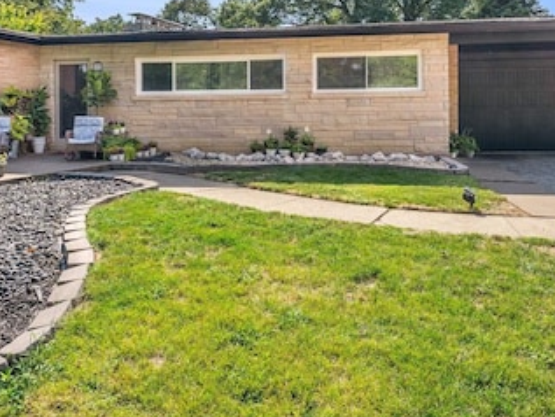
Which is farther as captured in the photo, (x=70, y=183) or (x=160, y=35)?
(x=160, y=35)

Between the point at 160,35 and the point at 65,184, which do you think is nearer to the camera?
the point at 65,184

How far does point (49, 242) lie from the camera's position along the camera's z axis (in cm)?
476

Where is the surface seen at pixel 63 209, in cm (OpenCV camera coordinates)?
(-248, -2, 584)

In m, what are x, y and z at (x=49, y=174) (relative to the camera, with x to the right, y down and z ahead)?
(-3.69, -0.59, 8.07)

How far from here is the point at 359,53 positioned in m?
10.1

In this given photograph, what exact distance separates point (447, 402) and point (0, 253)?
159 inches

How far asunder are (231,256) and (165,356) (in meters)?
1.40

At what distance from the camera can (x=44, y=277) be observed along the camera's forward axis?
4031mm

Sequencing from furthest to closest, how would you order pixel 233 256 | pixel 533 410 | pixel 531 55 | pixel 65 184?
pixel 531 55, pixel 65 184, pixel 233 256, pixel 533 410

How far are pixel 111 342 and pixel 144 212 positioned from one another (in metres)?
2.69

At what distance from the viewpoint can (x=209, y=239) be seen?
449 cm

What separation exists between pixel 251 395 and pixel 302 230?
8.12 ft

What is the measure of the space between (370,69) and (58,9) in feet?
80.7

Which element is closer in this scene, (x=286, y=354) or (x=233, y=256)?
(x=286, y=354)

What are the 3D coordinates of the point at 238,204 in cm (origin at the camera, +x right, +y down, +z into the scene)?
(-46, -8, 598)

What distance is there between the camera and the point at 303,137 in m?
10.3

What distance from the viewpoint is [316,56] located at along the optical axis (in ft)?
33.4

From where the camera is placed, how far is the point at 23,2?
2342cm

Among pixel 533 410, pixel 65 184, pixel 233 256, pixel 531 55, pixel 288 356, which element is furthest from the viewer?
pixel 531 55

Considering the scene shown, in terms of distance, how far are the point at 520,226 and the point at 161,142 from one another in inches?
319

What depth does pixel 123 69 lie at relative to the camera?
10887 millimetres

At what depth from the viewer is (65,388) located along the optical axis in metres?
2.58
